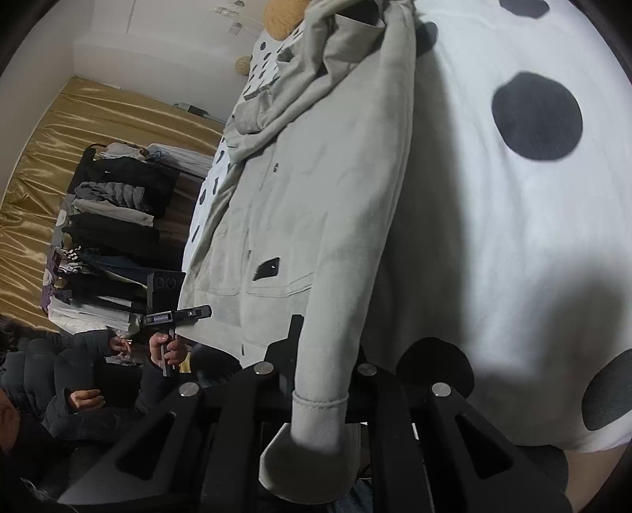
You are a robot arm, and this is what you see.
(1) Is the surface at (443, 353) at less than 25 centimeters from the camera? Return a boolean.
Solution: true
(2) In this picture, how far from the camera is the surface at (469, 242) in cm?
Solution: 9.4 centimeters
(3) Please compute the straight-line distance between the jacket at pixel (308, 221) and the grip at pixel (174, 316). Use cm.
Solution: 31.7 centimeters
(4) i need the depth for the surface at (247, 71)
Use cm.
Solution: 153.2 centimeters
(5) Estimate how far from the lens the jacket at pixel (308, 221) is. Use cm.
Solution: 18.5 centimeters
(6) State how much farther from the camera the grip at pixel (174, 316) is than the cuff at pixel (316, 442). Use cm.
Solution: 29.4 centimeters
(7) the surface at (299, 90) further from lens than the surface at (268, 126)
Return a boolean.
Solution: false
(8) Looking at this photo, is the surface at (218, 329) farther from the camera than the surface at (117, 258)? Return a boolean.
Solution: false
